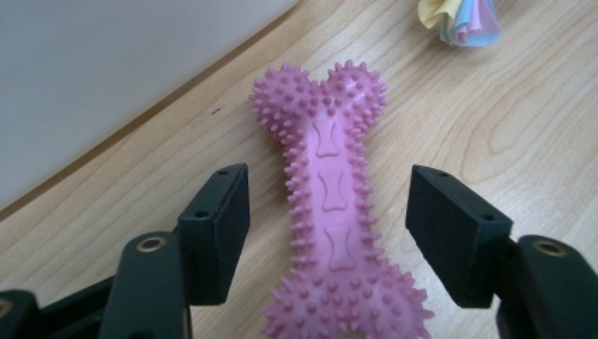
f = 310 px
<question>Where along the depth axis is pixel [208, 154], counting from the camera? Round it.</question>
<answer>14 cm</answer>
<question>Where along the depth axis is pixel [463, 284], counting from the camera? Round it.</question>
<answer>7 cm</answer>
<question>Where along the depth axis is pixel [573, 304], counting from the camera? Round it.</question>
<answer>5 cm</answer>
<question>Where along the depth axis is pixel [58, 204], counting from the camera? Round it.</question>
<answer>14 cm</answer>
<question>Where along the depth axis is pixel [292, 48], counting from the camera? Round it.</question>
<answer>16 cm</answer>
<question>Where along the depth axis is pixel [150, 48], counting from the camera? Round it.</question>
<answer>12 cm</answer>
